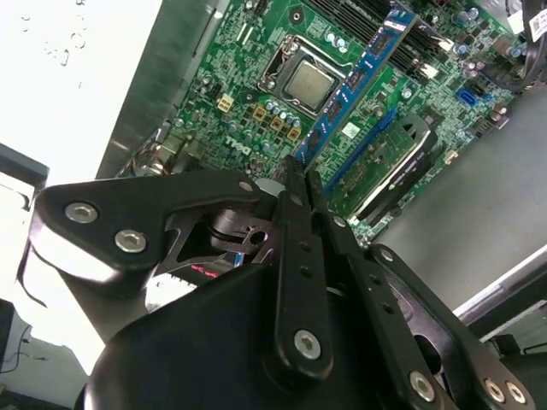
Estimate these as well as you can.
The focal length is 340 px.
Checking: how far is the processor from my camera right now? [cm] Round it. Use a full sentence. Along the camera's viewing axis, the processor is 29 cm out.
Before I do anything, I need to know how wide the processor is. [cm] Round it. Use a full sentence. A gripper closing on the processor needs an opening of about 3 cm.
